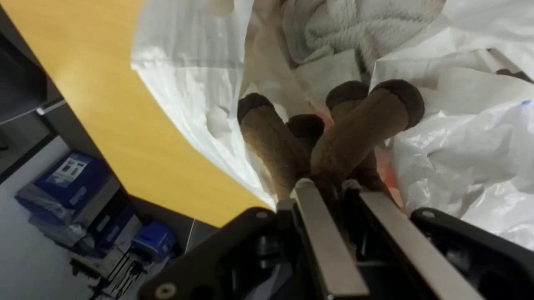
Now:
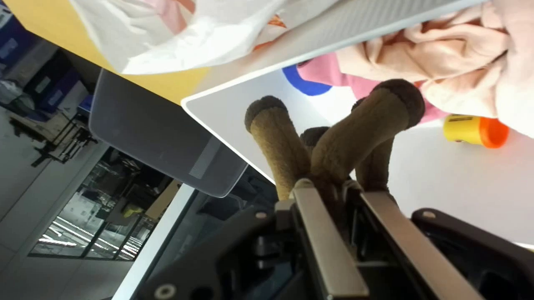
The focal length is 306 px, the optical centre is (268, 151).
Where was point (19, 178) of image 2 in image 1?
out of view
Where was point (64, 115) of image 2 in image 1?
[119, 249]
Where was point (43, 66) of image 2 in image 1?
[105, 205]
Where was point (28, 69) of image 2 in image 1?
[93, 211]
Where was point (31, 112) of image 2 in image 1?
[91, 251]
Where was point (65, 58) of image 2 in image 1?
[123, 196]
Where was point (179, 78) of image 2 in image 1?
hidden
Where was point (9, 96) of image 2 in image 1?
[74, 239]
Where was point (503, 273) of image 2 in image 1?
on the gripper
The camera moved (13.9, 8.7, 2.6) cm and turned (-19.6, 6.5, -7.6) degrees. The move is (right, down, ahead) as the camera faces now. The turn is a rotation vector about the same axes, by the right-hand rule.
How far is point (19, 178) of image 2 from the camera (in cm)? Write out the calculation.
Same point in image 1: out of view, so can't triangulate
Depth ≈ 452.4 cm
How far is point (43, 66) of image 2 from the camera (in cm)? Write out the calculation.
Same point in image 1: (105, 205)
Lens distortion: small
With the camera's turn undone = (105, 205) rotated by (19.6, -6.5, 7.6) degrees = (56, 73)
Parallax in x = 56 - 43 = 13 px
Pixels from centre = 56 - 268 = -212 px
Depth = (focal length · move right - pixels from centre · move ahead) / parallax = (306 · 13.9 - (-212) · 2.6) / 13 = (4253.4 - (-551.2)) / 13 = 4804.6 / 13 = 369.6 cm
